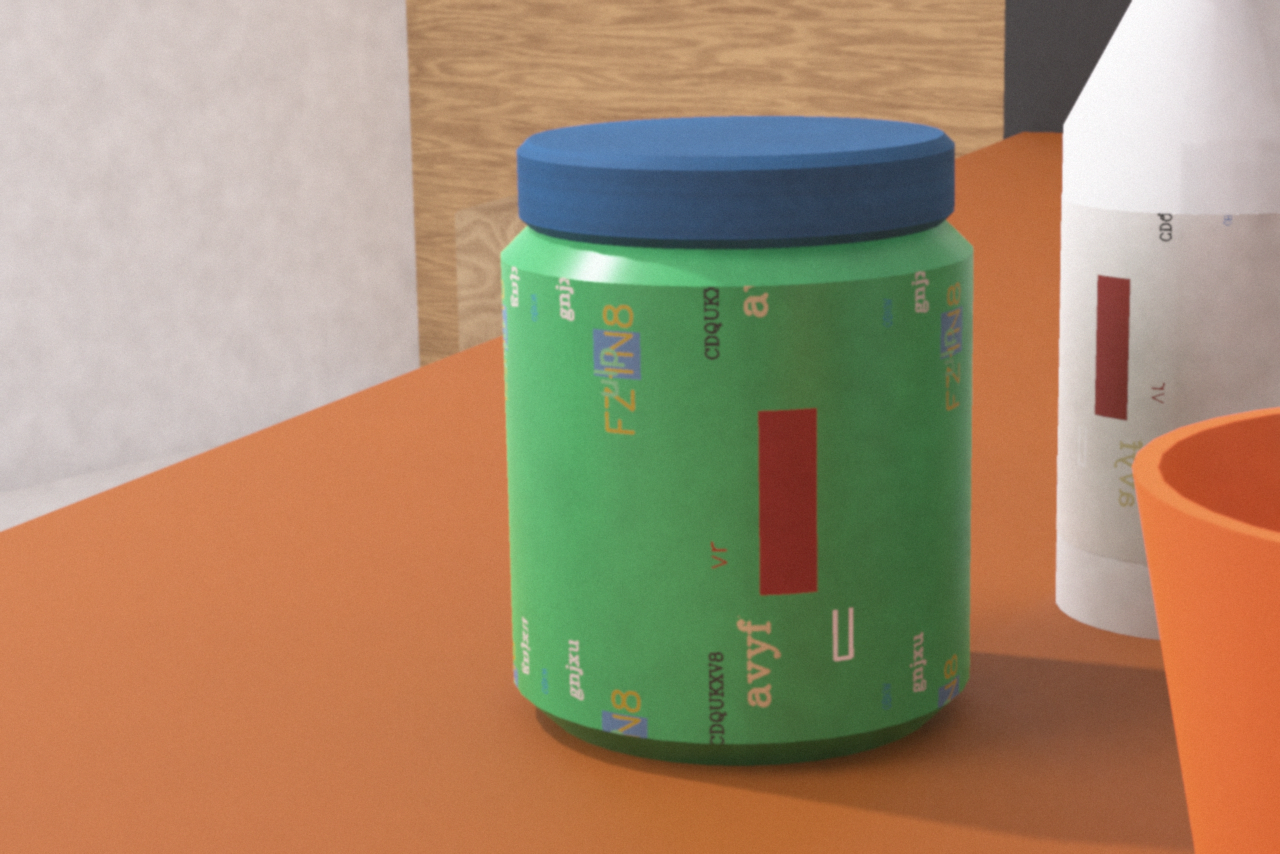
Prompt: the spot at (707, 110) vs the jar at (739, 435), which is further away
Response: the spot at (707, 110)

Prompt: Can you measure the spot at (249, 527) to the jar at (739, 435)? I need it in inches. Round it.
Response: approx. 8 in

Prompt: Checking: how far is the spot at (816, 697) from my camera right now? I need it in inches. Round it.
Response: approx. 16 in

